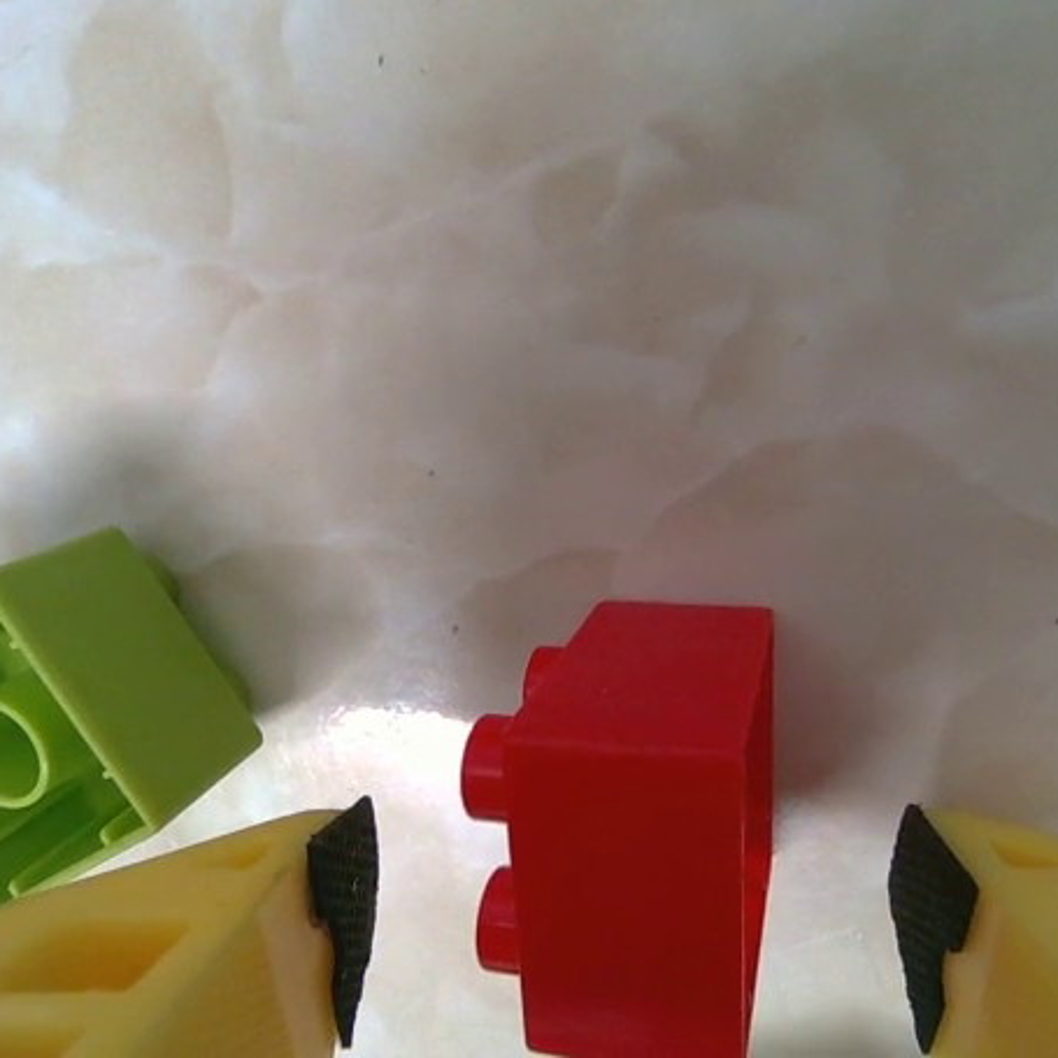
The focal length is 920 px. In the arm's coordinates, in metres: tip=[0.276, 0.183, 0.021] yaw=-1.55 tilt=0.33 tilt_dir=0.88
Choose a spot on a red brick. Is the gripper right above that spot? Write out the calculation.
Red brick: pixel (638, 731)
Where the gripper would land: (632, 855)
Offset right in the picture ≈ 0.004 m
Offset up in the picture ≈ 0.022 m
Picture right, in the arm's axes = (cos(yaw), sin(yaw)) = (cos(-1.55), sin(-1.55)) = (0.021, -1.000)
Picture up, in the arm's axes = (-sin(yaw), cos(yaw)) = (1.000, 0.021)
Move = offset right × picture right + offset up × picture up = 0.004 × (0.021, -1.000) + 0.022 × (1.000, 0.021) = (0.022, -0.004) m
Goal = tip + move = (0.276, 0.183) + (0.022, -0.004) = (0.298, 0.179) m
Length of the move = √(0.022² + (-0.004)²) = 0.022 m
Lined up (within 0.02 m)? 0.022 ≥ 0.02, so no
